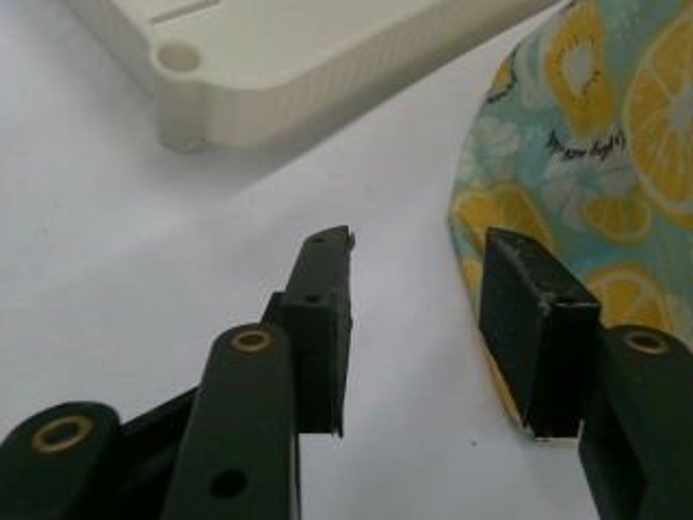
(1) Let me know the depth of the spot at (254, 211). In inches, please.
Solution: 6.9 inches
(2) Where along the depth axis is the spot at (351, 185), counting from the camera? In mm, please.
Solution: 193 millimetres
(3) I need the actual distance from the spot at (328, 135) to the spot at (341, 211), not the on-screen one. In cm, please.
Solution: 3.7 centimetres
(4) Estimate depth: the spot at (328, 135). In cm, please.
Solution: 20.0 centimetres
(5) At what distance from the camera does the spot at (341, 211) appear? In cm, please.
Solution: 18.7 centimetres
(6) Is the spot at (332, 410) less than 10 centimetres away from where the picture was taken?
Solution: Yes
